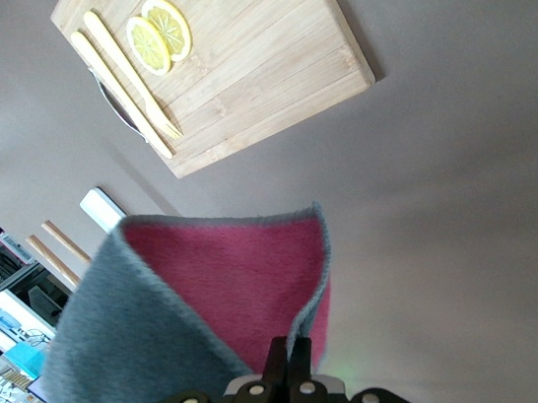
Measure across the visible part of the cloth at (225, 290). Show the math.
Physical size: about 13.5 cm
Edges: (52, 345), (329, 258)
Size in pixels = sqrt((329 - 52)^2 + (345 - 258)^2) = 290 px
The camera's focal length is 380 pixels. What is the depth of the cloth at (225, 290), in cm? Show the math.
Depth = focal length * physical size / size in pixels = 380 * 13.5 / 290 = 17.7 cm
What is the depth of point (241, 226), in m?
0.220
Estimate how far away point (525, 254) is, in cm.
37.1
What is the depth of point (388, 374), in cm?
63.3
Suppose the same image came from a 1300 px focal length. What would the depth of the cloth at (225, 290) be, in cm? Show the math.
Depth = focal length * physical size / size in pixels = 1300 * 13.5 / 290 = 60.5 cm
